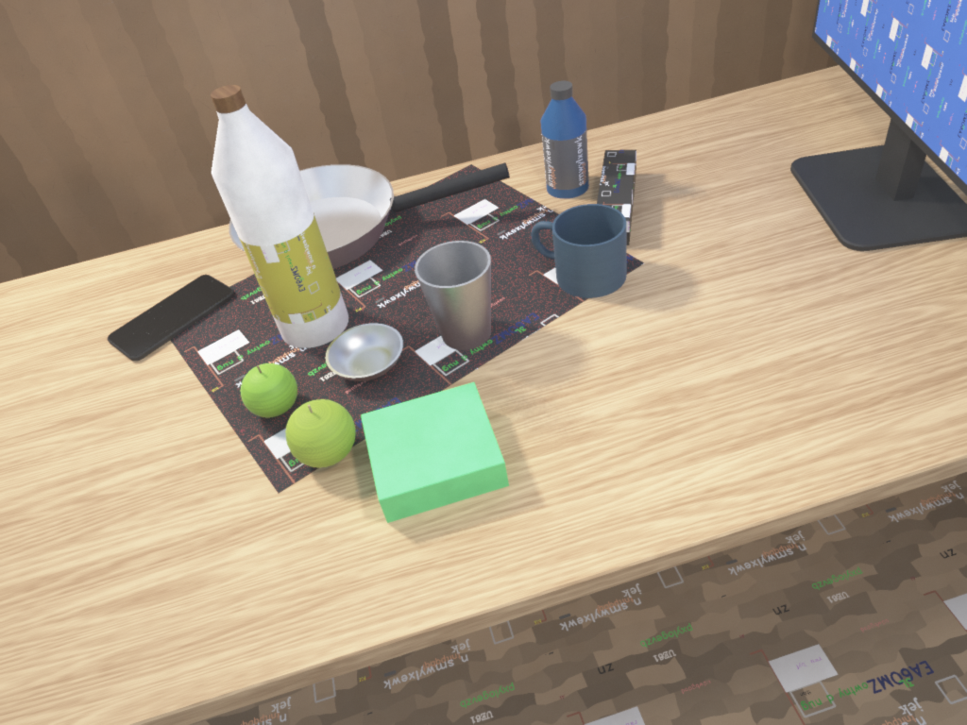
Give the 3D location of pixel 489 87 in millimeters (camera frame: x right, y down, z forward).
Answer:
(11, -503, 1389)

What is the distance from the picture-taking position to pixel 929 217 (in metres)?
0.944

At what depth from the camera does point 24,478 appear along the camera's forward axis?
2.776 feet

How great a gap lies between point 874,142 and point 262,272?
0.878 meters

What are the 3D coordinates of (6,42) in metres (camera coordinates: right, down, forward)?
(-0.718, -0.482, 1.142)

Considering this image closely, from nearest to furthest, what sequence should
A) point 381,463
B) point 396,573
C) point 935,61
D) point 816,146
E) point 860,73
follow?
1. point 396,573
2. point 381,463
3. point 935,61
4. point 860,73
5. point 816,146

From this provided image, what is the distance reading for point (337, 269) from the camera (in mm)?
1050

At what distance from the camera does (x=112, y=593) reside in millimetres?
722

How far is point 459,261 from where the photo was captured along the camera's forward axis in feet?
2.919

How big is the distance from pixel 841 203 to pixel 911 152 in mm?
96

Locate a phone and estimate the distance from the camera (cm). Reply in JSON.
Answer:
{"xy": [170, 317], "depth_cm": 100.9}

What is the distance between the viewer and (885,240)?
92.5 cm

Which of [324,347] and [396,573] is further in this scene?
[324,347]

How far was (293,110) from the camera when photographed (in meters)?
1.323

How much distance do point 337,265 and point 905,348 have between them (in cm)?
70.4

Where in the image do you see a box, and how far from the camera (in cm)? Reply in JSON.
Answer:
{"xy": [432, 452], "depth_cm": 74.3}

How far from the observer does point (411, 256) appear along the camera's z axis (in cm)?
104.9

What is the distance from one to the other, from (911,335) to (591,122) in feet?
2.759

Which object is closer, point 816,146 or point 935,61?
point 935,61
